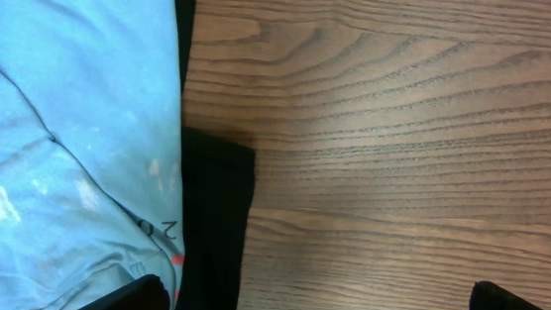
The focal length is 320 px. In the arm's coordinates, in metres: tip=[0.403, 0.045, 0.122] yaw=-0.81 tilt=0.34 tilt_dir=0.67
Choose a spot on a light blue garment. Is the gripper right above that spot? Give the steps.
Light blue garment: pixel (91, 84)
Going straight down, the gripper lands at: (311, 206)
Gap right in the image ≈ -0.134 m
Gap up in the image ≈ 0.078 m
Image right, in the arm's axes = (cos(yaw), sin(yaw)) = (cos(-0.81), sin(-0.81)) = (0.689, -0.724)
Image up, in the arm's axes = (-sin(yaw), cos(yaw)) = (0.724, 0.689)
Move = gap right × image right + gap up × image up = -0.134 × (0.689, -0.724) + 0.078 × (0.724, 0.689) = (-0.036, 0.151) m
Target = tip + move = (0.403, 0.045) + (-0.036, 0.151) = (0.367, 0.196) m
Length of the move = √((-0.036)² + 0.151²) = 0.155 m
Lined up (within 0.02 m)? 0.155 ≥ 0.02, so no
